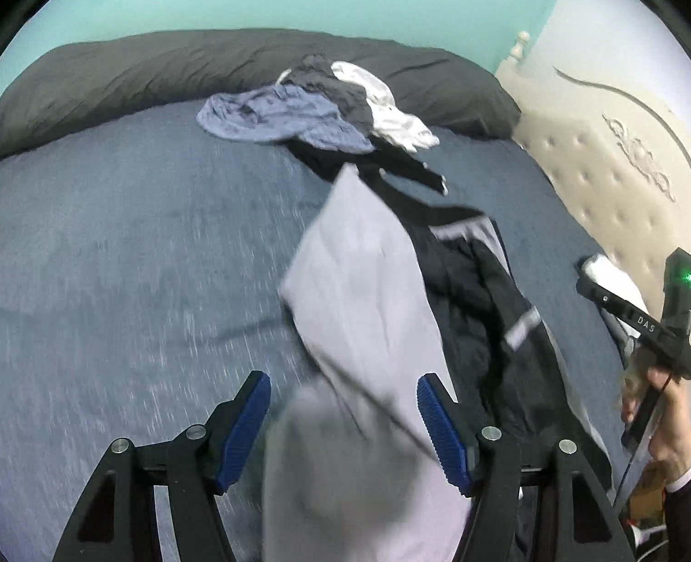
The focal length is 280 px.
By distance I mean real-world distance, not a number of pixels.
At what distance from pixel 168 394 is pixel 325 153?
44.3cm

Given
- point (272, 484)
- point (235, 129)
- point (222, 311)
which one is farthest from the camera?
point (235, 129)

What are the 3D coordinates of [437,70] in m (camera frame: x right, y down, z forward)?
(0.291, -0.679, 0.692)

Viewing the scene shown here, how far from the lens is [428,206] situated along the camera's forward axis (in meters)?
0.434

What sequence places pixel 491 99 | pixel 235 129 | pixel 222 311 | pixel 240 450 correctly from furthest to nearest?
pixel 491 99 > pixel 235 129 > pixel 222 311 > pixel 240 450

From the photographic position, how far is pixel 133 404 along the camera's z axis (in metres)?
0.189

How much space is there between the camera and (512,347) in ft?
0.917

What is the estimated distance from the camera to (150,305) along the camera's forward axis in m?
0.250

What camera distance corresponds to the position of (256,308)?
0.289 m

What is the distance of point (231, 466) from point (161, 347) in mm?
225

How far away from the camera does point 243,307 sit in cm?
28.5

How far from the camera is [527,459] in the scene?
0.058 m

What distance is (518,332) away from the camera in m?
0.295

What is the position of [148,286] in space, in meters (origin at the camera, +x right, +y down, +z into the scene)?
(-0.218, 0.002, 0.261)

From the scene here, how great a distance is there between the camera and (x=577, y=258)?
61.0 centimetres

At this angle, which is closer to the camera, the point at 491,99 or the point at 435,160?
the point at 435,160

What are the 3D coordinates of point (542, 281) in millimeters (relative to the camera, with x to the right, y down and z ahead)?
(408, -7, 487)

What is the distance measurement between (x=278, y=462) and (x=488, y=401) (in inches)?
9.21

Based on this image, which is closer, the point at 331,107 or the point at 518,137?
the point at 331,107

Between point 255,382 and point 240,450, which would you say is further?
point 255,382

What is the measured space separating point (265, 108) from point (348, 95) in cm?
20.1

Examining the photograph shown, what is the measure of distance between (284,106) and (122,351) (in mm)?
504

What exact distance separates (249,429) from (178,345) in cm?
20.5
